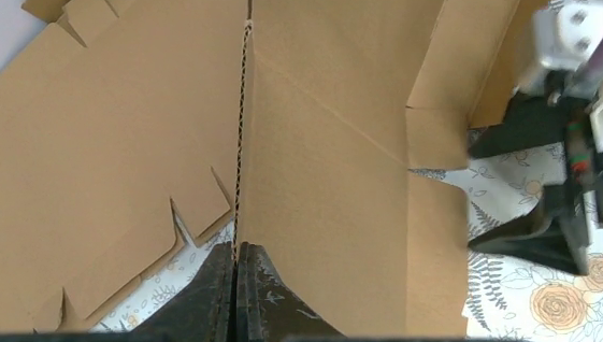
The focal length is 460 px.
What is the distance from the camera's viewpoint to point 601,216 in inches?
12.84

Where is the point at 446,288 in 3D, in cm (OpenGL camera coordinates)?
(12.1, -10.0, -40.1)

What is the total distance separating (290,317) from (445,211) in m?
0.357

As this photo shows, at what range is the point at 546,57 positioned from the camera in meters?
0.261

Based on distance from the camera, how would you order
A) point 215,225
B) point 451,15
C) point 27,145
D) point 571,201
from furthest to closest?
point 27,145, point 215,225, point 451,15, point 571,201

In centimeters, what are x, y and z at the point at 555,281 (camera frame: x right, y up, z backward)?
(20.5, -9.0, -39.5)

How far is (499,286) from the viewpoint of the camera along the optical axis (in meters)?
0.405

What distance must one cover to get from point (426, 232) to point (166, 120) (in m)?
0.310

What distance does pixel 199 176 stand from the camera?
19.54 inches

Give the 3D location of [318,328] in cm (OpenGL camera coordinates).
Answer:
(0.3, -2.7, -7.9)

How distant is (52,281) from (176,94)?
0.273m

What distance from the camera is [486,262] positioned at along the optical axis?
1.349ft

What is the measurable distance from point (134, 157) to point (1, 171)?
0.214m

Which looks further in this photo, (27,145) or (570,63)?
(27,145)

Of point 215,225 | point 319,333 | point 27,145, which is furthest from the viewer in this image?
point 27,145

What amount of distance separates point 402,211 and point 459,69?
0.148 metres

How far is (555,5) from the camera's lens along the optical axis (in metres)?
0.441

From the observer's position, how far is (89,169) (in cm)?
54.0

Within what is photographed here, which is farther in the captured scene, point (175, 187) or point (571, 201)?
point (175, 187)

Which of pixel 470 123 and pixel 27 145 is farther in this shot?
pixel 27 145

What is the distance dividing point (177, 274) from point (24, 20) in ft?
1.288

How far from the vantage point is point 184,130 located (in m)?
0.517

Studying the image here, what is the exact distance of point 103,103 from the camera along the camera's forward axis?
0.555 meters
